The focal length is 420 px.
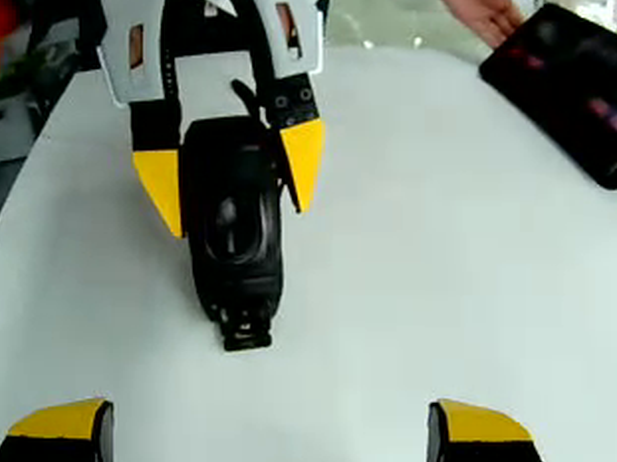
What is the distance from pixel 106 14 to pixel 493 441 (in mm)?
205

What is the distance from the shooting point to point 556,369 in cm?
19.0

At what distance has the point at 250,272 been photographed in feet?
0.618

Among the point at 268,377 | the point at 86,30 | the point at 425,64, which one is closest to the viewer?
the point at 86,30

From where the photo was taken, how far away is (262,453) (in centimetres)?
16.2

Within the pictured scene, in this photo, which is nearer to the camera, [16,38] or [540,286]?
[540,286]

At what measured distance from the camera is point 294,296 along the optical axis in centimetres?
21.9

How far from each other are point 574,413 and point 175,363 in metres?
0.205

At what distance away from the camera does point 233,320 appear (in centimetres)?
19.9

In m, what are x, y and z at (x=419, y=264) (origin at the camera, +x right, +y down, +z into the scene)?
(0.064, 0.020, 0.237)

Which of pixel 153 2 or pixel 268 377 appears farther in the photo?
pixel 268 377

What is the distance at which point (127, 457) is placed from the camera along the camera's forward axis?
0.504 feet

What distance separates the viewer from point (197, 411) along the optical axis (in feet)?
0.567

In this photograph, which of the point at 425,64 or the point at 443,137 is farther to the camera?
the point at 425,64

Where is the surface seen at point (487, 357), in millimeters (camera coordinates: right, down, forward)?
(92, 66, 197)

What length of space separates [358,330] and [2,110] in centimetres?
135.3

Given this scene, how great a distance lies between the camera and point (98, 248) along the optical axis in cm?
23.0

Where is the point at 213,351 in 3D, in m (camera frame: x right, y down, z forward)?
(-0.045, 0.059, 0.194)

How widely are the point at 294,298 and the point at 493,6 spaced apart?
1.477ft

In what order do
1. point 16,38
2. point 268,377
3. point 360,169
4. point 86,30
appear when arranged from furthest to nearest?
1. point 16,38
2. point 360,169
3. point 268,377
4. point 86,30

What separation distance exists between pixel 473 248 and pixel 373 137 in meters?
0.123

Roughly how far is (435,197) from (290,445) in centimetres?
18.3

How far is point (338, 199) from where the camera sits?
269mm
